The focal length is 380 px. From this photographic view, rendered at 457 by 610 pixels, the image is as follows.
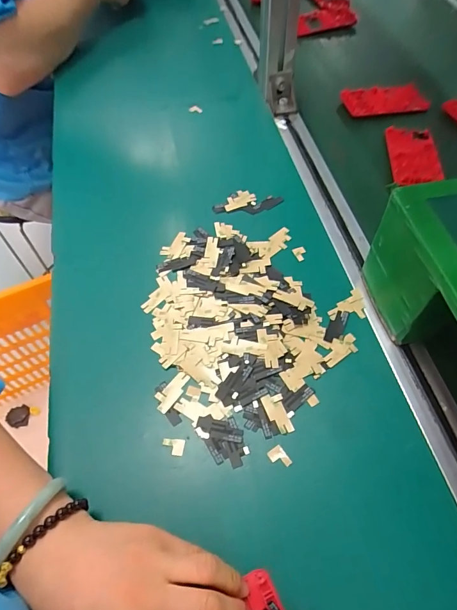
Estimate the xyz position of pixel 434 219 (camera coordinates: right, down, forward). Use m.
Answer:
(0.160, -0.065, 0.288)

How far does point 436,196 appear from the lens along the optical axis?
0.298m

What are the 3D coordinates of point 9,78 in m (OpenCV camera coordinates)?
(-0.323, -0.334, 0.618)

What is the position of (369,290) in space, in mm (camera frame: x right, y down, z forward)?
(143, -13, 372)

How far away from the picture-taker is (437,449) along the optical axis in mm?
289

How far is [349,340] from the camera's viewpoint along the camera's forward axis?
1.139ft

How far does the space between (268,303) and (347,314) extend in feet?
0.259

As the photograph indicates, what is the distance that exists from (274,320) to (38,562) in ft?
0.834

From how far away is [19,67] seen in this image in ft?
1.985

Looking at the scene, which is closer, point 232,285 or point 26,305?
point 232,285

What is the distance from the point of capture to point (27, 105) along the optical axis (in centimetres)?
71.7

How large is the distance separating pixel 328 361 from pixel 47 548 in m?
0.252

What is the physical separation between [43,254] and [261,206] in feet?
2.419

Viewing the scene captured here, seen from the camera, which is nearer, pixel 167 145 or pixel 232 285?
pixel 232 285

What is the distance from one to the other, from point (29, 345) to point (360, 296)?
84.6 centimetres

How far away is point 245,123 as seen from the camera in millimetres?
614

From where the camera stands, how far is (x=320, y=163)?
49.0cm

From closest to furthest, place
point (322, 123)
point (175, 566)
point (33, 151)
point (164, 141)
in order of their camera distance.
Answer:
point (175, 566) → point (322, 123) → point (164, 141) → point (33, 151)

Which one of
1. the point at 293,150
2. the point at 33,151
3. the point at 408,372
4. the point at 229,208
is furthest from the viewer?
the point at 33,151

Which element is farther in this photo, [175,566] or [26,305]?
[26,305]

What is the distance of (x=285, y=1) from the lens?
468mm

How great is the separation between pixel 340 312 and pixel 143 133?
0.502m

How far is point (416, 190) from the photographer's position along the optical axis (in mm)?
300
